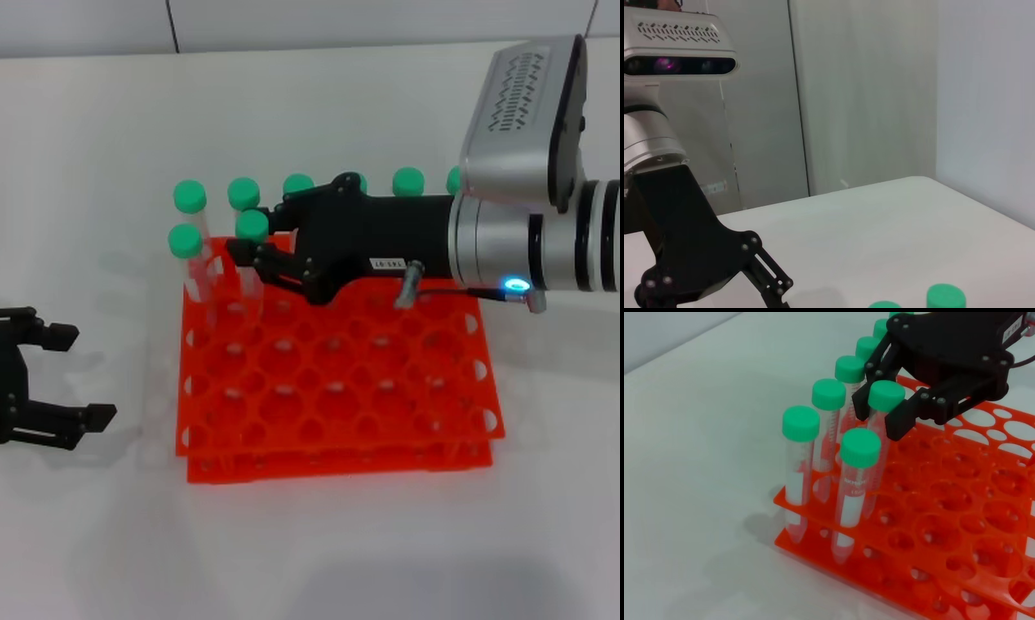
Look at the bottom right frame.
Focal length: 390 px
Question: the camera and the spot at pixel (817,373) less than 1200 mm apart?
Answer: Yes.

Question: How far is the test tube at (884,430) from where the picture was taken in mm?
Answer: 240 mm.

Question: Give the depth of the spot at pixel (949,579) relative to the camera. I need it in mm.
Answer: 222 mm.

Question: camera distance: the spot at pixel (969,518) less than the spot at pixel (697,450)?
Answer: Yes.

Question: Depth check: which is nearer the camera, the spot at pixel (768,350) or the spot at pixel (796,411)?
Answer: The spot at pixel (796,411).

Question: How far from the spot at pixel (817,373) is the test tube at (884,430) in mm?
Answer: 250 mm.

